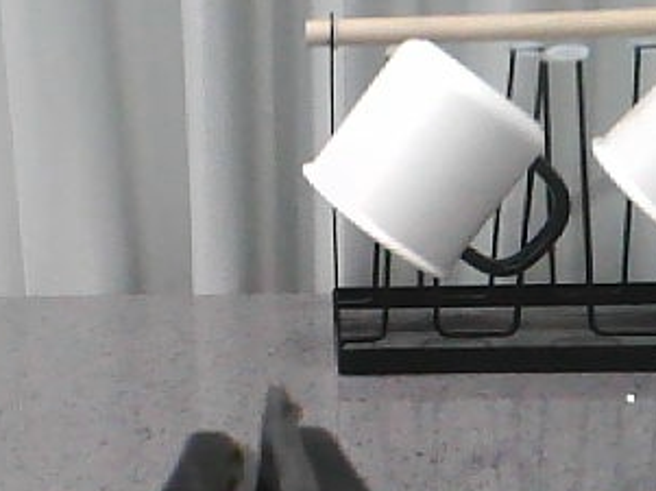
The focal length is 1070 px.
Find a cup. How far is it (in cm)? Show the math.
Pixel: (432, 147)
Opposite edges: (356, 103), (543, 250)
Span in pixels = √((543 − 356)² + (250 − 103)²) = 238 px
True span ≈ 12.4 cm
Distance = focal length × true span ÷ span in pixels = 1070 × 12.4 ÷ 238 = 55.7 cm
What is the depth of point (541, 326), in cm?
60.7
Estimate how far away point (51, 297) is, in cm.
74.4
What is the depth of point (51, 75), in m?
0.714
